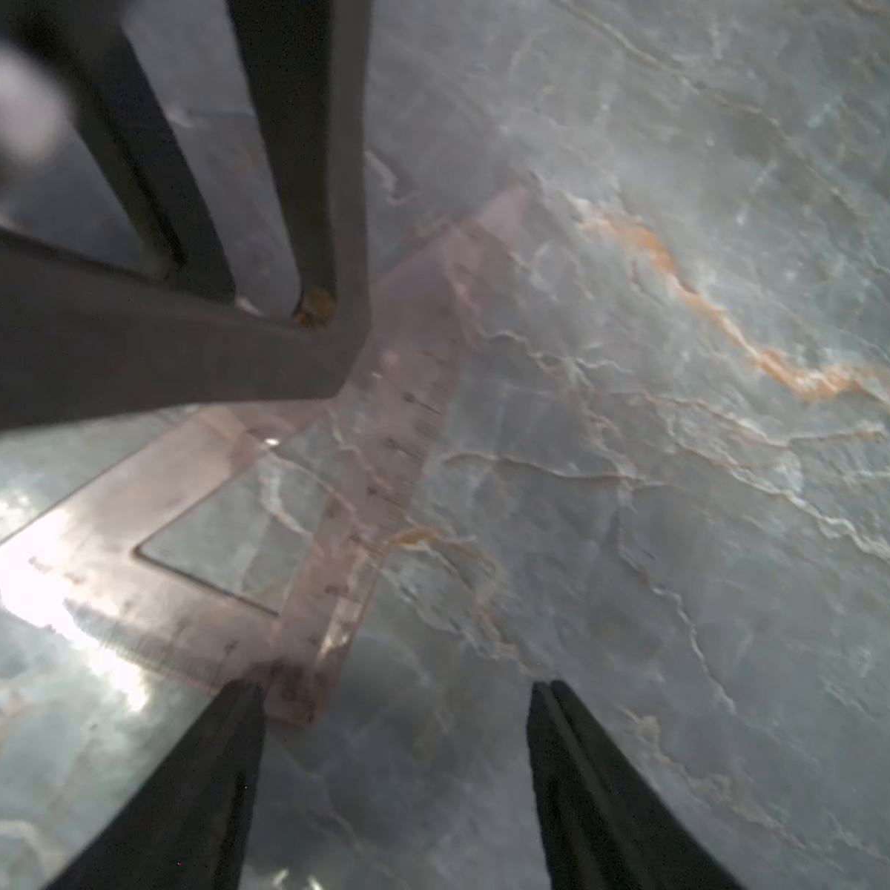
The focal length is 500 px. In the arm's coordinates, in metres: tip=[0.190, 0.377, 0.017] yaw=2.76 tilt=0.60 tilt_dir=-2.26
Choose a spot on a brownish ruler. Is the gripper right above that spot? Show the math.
Brownish ruler: at (70, 576)
Where the gripper would land: (385, 704)
Offset right in the image ≈ -0.060 m
Offset up in the image ≈ 0.026 m
Image right, in the arm's axes = (cos(yaw), sin(yaw)) = (cos(2.76), sin(2.76)) = (-0.928, 0.372)
Image up, in the arm's axes = (-sin(yaw), cos(yaw)) = (-0.372, -0.928)
Move = offset right · image right + offset up · image up = -0.060 · (-0.928, 0.372) + 0.026 · (-0.372, -0.928) = (0.046, -0.046) m
New position = tip + move = (0.190, 0.377) + (0.046, -0.046) = (0.236, 0.331) m
Length of the move = √(0.046² + (-0.046)²) = 0.065 m
Lined up (within 0.02 m)? 0.065 ≥ 0.02, so no
